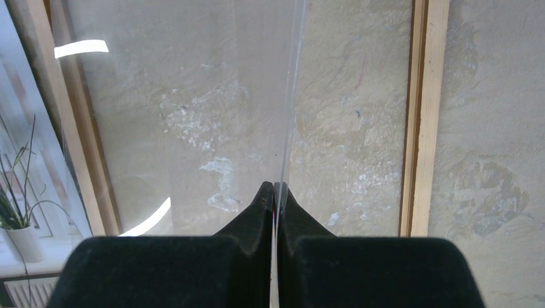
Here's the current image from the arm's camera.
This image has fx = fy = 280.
**Question:** Distance of the spot at pixel (279, 65) from the lens? In mm, please. A rough figure will do. Just the number.
**Answer:** 244

**Question:** Distance of the spot at pixel (223, 221) from the lens? In mm, please. A rough figure will do. Just the number.
**Answer:** 293

**Question:** Distance of the spot at pixel (493, 107) from the lens? In mm, please. A rough figure will do. Just the number.
**Answer:** 236

